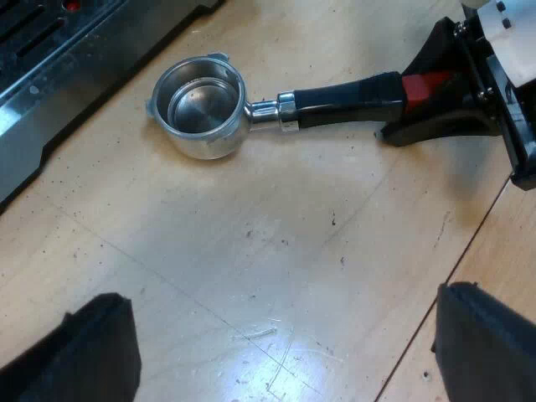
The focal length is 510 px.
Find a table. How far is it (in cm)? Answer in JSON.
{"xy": [277, 251], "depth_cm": 32.5}
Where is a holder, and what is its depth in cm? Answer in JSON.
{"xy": [201, 105], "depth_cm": 33.4}
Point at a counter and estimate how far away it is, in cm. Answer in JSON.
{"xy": [318, 251], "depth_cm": 32.9}
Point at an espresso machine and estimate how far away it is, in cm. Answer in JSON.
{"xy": [50, 75], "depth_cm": 29.3}
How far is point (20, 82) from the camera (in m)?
0.29
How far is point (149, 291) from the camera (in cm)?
30.4
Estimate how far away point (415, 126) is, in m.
0.33
